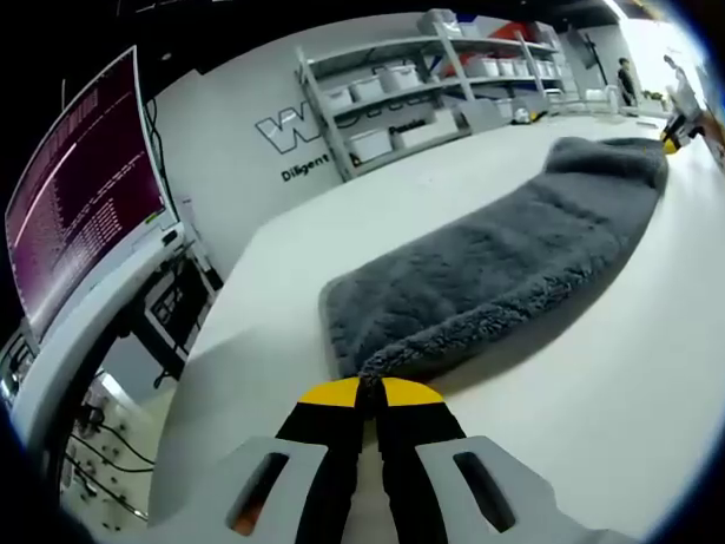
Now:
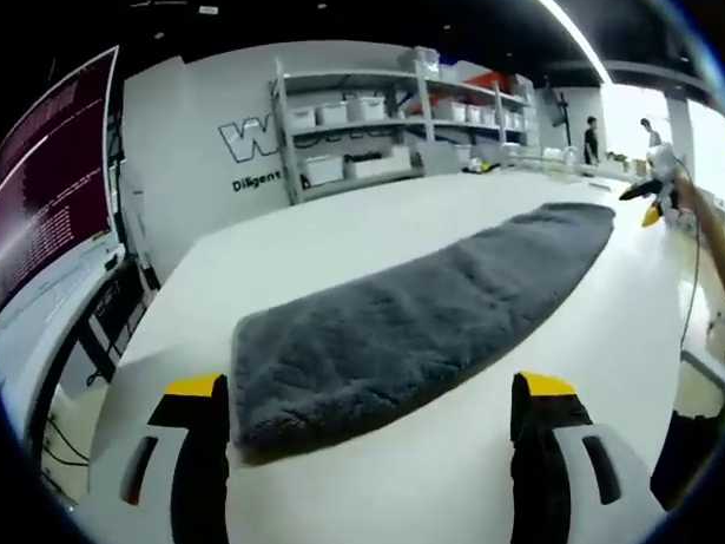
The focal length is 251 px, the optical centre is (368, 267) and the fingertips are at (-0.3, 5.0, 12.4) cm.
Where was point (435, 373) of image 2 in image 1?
[561, 280]
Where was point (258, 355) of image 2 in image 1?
[357, 315]
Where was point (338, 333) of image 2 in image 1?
[448, 276]
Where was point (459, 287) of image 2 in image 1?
[552, 216]
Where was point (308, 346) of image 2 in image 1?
[418, 292]
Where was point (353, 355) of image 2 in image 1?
[473, 295]
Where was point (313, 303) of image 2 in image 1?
[408, 253]
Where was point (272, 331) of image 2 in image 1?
[368, 288]
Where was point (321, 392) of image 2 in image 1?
[439, 324]
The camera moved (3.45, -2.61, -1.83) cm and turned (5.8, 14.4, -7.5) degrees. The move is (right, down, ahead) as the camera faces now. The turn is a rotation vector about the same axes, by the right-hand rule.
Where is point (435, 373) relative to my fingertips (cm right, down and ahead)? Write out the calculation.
Same point in image 1: (561, 280)
Lens distortion: too large to triangulate
Estimated depth: about 15.0 cm
Right of the camera: about 4.4 cm
Down from the camera: about 6.9 cm
Offset = (right, down, depth) - fingertips = (4.4, 6.9, 15.0) - (-0.3, 5.0, 12.4) = (4.7, 1.9, 2.6) cm
Is that point where the fingertips would close? no
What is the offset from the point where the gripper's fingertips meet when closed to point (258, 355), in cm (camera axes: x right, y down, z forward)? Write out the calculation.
Same point in image 1: (357, 315)
Lens distortion: too large to triangulate
Estimated depth: about 18.6 cm
Right of the camera: about -9.1 cm
Down from the camera: about 7.3 cm
Offset = (right, down, depth) - fingertips = (-9.1, 7.3, 18.6) - (-0.3, 5.0, 12.4) = (-8.8, 2.3, 6.2) cm
Is that point where the fingertips would close? no
